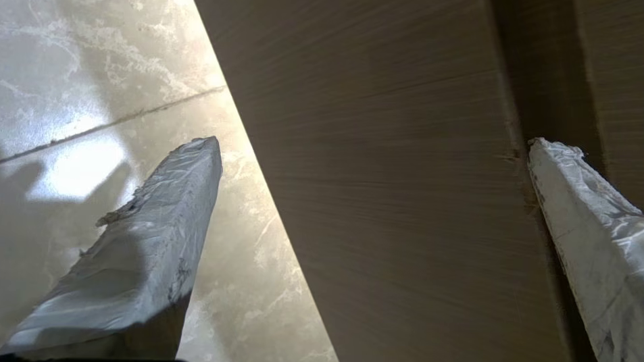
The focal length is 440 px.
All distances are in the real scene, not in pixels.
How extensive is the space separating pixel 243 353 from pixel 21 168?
0.295 m

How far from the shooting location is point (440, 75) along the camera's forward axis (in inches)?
6.54

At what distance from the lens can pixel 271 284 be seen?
0.515 metres

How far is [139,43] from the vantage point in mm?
449

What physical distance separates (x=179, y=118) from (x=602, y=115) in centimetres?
41.2

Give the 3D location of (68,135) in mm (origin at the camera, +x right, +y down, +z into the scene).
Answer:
(-237, -43, 420)

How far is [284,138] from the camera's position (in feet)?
0.865

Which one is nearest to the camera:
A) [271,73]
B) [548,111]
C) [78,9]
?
[548,111]

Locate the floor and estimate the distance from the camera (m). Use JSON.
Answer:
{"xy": [9, 36], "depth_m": 0.399}

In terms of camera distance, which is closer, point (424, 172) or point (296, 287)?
point (424, 172)

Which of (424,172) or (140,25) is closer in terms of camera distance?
(424,172)

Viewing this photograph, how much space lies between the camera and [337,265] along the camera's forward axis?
27.3 centimetres

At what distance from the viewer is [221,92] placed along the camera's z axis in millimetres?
490

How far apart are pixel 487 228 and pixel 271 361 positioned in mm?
424

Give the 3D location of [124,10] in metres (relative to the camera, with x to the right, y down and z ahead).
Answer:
(-0.197, -0.171, 0.443)

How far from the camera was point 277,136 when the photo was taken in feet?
0.889

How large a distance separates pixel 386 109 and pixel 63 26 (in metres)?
0.373

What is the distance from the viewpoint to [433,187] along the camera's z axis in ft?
0.597
